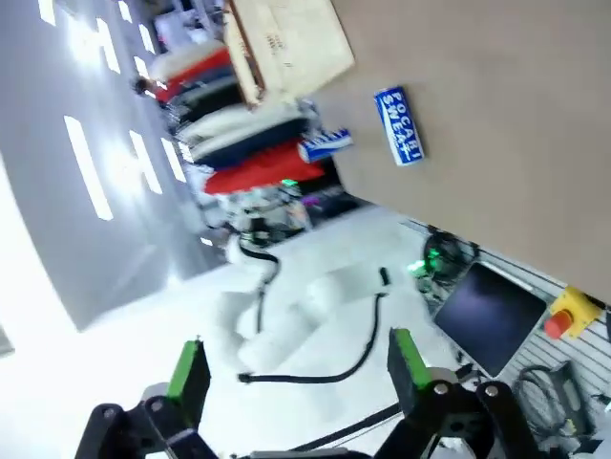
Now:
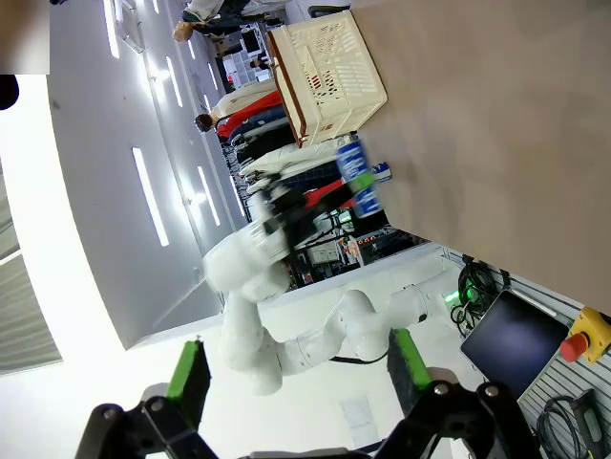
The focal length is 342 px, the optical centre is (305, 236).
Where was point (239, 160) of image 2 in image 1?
[180, 125]
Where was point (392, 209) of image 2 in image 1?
[353, 179]
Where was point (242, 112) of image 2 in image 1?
[181, 74]
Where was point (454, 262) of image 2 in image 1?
[417, 231]
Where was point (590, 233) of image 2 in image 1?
[597, 227]
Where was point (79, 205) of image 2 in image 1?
[16, 185]
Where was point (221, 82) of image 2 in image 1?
[156, 44]
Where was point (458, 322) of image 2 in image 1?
[424, 292]
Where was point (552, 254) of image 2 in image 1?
[549, 241]
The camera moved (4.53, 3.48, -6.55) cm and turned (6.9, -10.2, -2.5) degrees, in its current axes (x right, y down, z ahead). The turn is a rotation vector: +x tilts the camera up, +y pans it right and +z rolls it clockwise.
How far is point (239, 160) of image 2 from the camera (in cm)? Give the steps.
Same point in image 1: (180, 125)
Lens distortion: too large to triangulate
Estimated depth ≈ 210.0 cm
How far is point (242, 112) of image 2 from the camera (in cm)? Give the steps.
Same point in image 1: (181, 74)
Lens distortion: too large to triangulate
Estimated depth ≈ 206.4 cm
